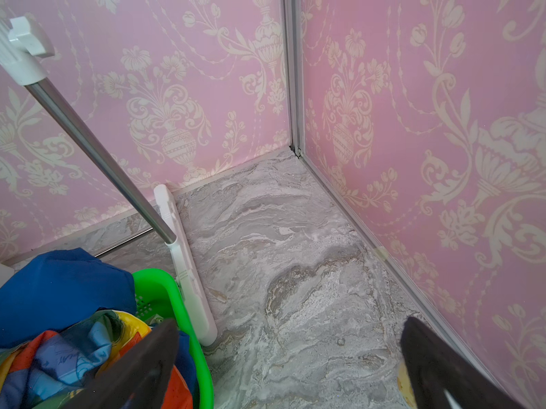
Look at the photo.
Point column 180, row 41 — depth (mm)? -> 463
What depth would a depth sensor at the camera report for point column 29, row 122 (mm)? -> 458
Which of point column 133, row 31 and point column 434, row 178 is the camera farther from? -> point column 133, row 31
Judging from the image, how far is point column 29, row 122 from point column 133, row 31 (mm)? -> 255
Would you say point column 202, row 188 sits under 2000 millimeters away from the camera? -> yes
